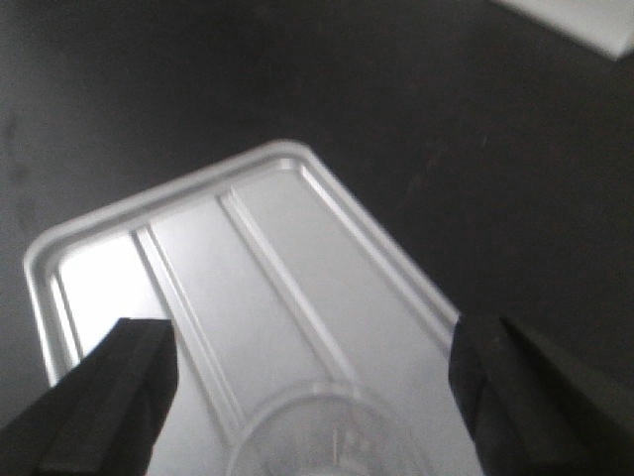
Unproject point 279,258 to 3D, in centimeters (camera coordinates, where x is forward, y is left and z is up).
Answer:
(25.6, 2.0, -1.9)

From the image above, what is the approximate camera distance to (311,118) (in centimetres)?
34.5

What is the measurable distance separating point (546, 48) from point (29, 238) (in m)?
0.385

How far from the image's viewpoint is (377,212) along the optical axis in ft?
0.915

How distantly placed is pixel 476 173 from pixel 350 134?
87 mm

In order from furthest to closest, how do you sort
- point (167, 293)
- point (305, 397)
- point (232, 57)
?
point (232, 57), point (167, 293), point (305, 397)

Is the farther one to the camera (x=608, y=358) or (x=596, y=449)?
(x=608, y=358)

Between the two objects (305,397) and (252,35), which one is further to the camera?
(252,35)

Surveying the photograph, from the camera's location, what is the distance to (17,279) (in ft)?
0.834

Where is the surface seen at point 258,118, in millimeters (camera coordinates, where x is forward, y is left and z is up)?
(347, 42, 73)

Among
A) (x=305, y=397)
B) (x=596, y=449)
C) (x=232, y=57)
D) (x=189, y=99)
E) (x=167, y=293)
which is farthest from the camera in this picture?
(x=232, y=57)

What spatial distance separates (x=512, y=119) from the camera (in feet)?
1.105

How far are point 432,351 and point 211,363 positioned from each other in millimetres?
97

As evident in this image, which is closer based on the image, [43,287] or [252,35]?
[43,287]

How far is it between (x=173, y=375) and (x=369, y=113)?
270 mm

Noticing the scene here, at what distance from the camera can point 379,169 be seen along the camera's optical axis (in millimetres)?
306

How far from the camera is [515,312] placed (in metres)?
0.232

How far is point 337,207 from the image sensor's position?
0.274m

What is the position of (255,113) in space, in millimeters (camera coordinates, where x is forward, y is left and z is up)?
(351, 45, 78)

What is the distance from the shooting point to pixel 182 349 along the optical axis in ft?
0.728

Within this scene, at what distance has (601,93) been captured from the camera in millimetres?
351

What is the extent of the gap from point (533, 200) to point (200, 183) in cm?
19.3

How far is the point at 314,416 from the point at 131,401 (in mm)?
129
